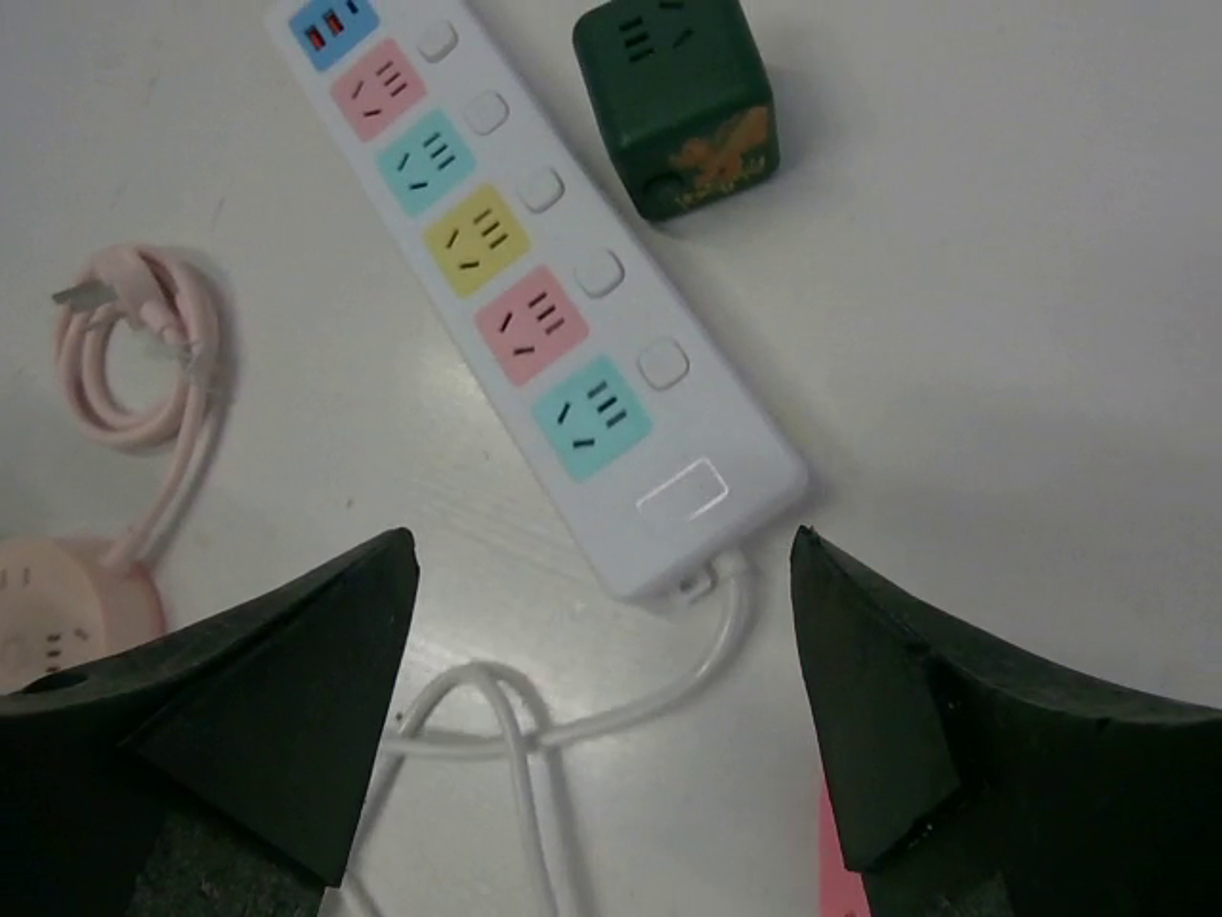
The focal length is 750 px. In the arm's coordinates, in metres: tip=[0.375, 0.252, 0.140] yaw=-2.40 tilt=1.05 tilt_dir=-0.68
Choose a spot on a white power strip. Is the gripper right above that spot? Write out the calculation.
White power strip: at (659, 459)
Where the gripper would land: (693, 556)
Error right in the picture ≈ -0.011 m
Error up in the picture ≈ 0.031 m
Picture right, in the arm's axes = (cos(yaw), sin(yaw)) = (cos(-2.40), sin(-2.40)) = (-0.737, -0.675)
Picture up, in the arm's axes = (-sin(yaw), cos(yaw)) = (0.675, -0.737)
Move = error right · picture right + error up · picture up = -0.011 · (-0.737, -0.675) + 0.031 · (0.675, -0.737) = (0.029, -0.015) m
Goal = tip + move = (0.375, 0.252) + (0.029, -0.015) = (0.404, 0.237) m
Distance to move = √(0.029² + (-0.015)²) = 0.033 m
Lined up (within 0.02 m)? 0.033 ≥ 0.02, so no
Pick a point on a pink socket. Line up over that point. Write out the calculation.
Pink socket: at (384, 85)
Where the gripper would land: (693, 556)
Error right in the picture ≈ -0.123 m
Error up in the picture ≈ 0.189 m
Picture right, in the arm's axes = (cos(yaw), sin(yaw)) = (cos(-2.40), sin(-2.40)) = (-0.737, -0.675)
Picture up, in the arm's axes = (-sin(yaw), cos(yaw)) = (0.675, -0.737)
Move = error right · picture right + error up · picture up = -0.123 · (-0.737, -0.675) + 0.189 · (0.675, -0.737) = (0.218, -0.056) m
Goal = tip + move = (0.375, 0.252) + (0.218, -0.056) = (0.593, 0.196) m
Distance to move = √(0.218² + (-0.056)²) = 0.225 m
Already lined up (within 0.02 m)? 0.225 ≥ 0.02, so no
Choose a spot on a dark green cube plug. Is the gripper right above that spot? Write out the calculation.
Dark green cube plug: at (673, 67)
Where the gripper would land: (693, 556)
Error right in the picture ≈ 0.002 m
Error up in the picture ≈ 0.156 m
Picture right, in the arm's axes = (cos(yaw), sin(yaw)) = (cos(-2.40), sin(-2.40)) = (-0.737, -0.675)
Picture up, in the arm's axes = (-sin(yaw), cos(yaw)) = (0.675, -0.737)
Move = error right · picture right + error up · picture up = 0.002 · (-0.737, -0.675) + 0.156 · (0.675, -0.737) = (0.104, -0.116) m
Goal = tip + move = (0.375, 0.252) + (0.104, -0.116) = (0.479, 0.136) m
Distance to move = √(0.104² + (-0.116)²) = 0.156 m
Lined up (within 0.02 m)? 0.156 ≥ 0.02, so no
